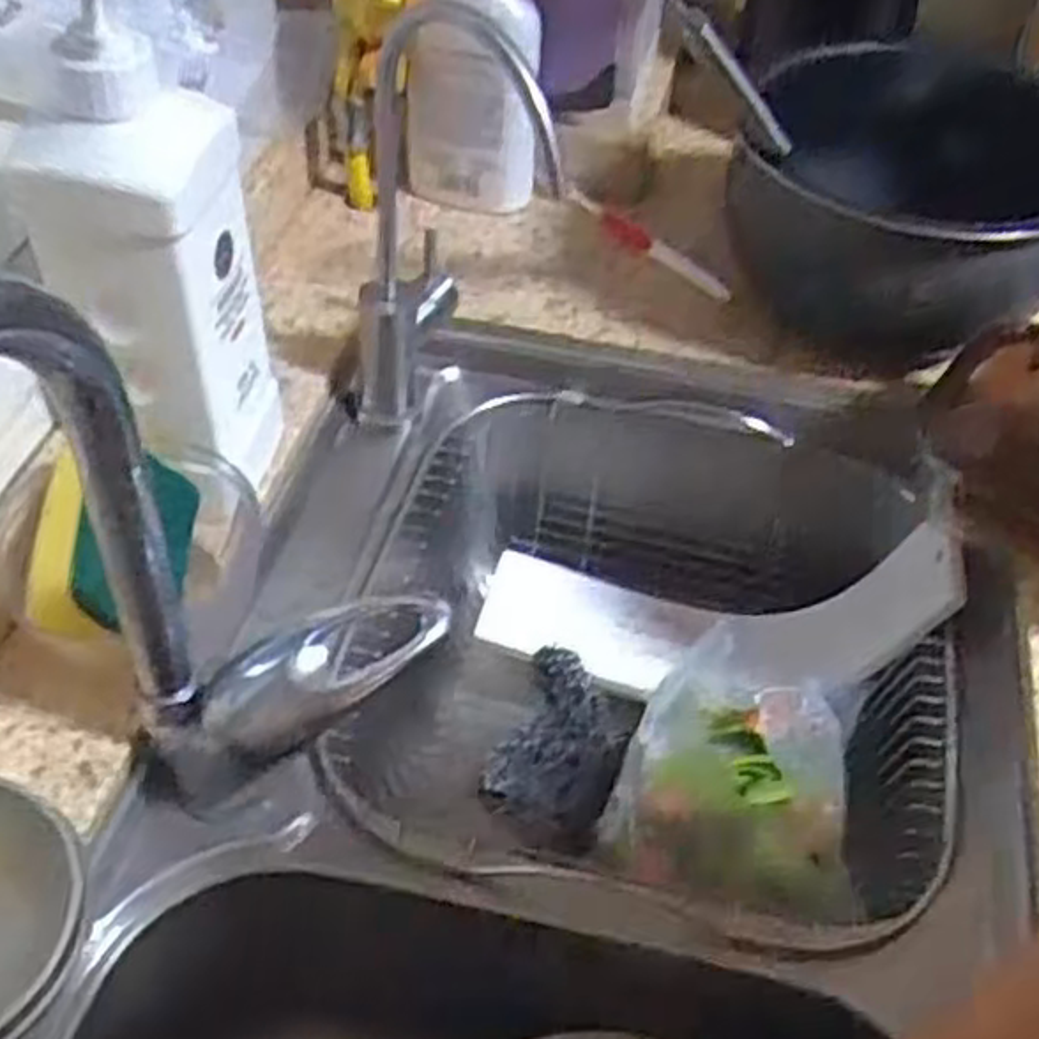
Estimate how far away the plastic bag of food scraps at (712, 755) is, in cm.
66.1
